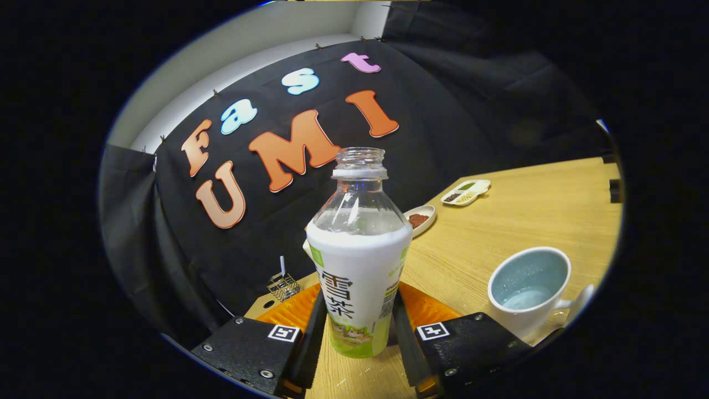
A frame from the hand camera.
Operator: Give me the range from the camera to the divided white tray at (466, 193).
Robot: Approx. 51.4 centimetres.
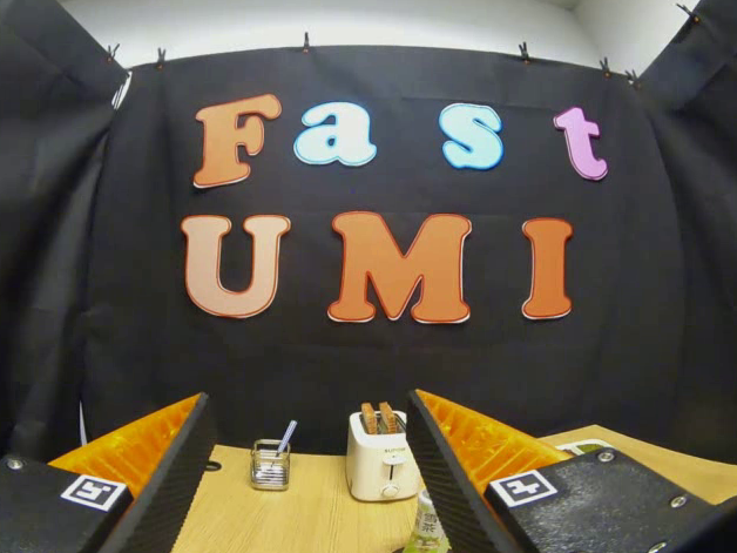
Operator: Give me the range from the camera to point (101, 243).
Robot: Approx. 82.9 centimetres.
